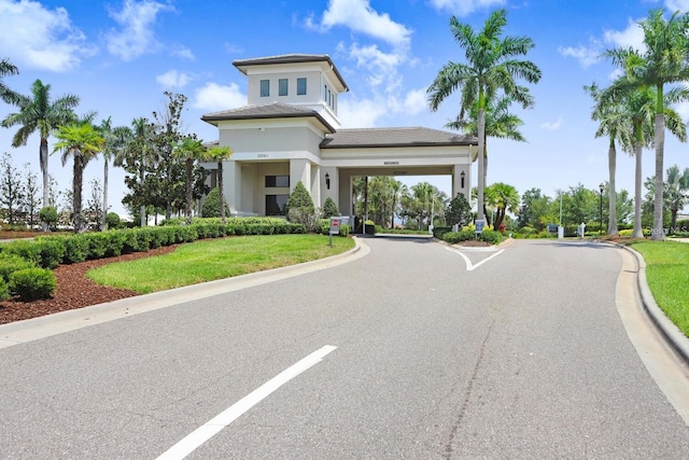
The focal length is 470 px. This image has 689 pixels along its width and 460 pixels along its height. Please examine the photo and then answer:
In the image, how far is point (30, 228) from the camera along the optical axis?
38.2 metres

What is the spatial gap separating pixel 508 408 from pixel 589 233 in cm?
5304

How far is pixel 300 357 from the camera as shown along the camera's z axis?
17.7ft

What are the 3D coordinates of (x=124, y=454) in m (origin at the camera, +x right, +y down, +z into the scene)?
(-1.54, 1.57, 3.27)

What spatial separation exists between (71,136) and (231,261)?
454 inches

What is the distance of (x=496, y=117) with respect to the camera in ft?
122

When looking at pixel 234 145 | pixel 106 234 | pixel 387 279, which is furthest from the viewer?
pixel 234 145

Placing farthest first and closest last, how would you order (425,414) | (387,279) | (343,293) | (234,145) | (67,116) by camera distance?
(67,116), (234,145), (387,279), (343,293), (425,414)

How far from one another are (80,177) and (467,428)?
1957cm

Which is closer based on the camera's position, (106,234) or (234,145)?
(106,234)

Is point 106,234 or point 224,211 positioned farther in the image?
point 224,211

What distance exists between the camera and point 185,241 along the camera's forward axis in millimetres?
18922

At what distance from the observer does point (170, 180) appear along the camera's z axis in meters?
35.9

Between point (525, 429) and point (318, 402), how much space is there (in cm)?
172

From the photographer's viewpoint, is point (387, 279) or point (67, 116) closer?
point (387, 279)

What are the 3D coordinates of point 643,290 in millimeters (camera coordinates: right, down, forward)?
(6310, 1273, 9891)

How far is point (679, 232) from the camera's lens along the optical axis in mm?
64812

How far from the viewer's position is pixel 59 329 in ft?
21.9

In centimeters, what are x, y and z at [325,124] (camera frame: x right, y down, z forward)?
(-140, -785, 3484)

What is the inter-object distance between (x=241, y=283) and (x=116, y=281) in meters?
2.57

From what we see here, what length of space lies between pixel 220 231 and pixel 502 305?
51.7 feet

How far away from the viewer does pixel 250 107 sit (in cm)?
3731

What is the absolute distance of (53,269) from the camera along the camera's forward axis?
11.1 m
